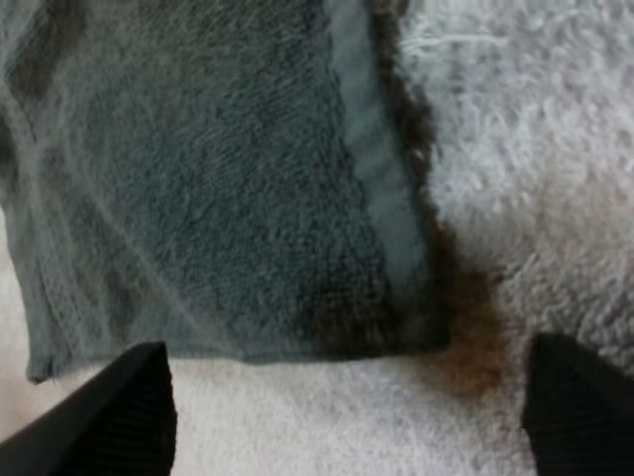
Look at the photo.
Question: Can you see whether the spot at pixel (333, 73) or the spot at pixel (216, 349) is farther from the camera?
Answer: the spot at pixel (216, 349)

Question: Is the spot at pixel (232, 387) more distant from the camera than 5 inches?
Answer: yes

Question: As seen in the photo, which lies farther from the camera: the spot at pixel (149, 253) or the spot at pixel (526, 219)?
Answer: the spot at pixel (149, 253)

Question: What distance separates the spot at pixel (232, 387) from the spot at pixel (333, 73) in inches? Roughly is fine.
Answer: 4 inches

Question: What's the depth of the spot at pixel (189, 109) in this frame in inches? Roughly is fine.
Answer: 7 inches

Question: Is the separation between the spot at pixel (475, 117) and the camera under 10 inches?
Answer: yes

